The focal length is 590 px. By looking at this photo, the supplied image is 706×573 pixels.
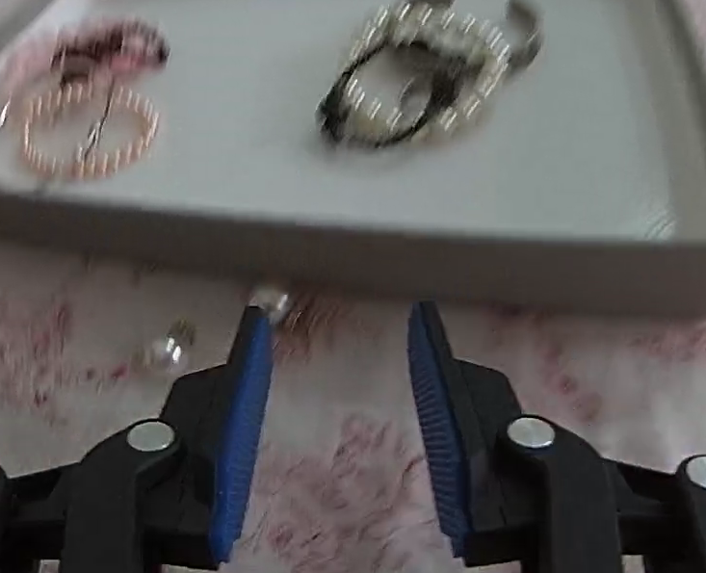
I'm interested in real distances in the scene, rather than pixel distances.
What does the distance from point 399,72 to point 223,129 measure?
0.241 feet

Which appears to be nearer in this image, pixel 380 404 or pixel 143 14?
pixel 380 404

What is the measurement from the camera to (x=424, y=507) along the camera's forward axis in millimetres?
136

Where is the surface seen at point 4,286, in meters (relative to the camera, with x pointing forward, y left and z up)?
(0.195, 0.129, -0.005)

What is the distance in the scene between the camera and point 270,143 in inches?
8.48

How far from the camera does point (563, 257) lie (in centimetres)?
13.3

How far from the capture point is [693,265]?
0.127 meters

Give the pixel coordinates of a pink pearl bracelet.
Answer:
(87,130)

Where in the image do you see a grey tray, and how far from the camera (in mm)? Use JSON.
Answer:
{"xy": [486, 265], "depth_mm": 141}

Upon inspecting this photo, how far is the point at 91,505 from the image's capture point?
0.066 meters

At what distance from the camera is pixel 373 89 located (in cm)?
22.3

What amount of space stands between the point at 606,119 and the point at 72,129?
22.5 centimetres

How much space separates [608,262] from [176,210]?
11.0cm

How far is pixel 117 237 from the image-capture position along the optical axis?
17.2cm

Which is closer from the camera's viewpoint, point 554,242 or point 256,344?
point 256,344

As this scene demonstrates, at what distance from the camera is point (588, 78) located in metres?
0.209

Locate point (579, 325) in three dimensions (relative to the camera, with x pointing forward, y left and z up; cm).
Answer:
(15.6, -6.2, -1.3)

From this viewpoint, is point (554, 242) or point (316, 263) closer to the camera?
point (554, 242)

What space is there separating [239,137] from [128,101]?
6.7cm
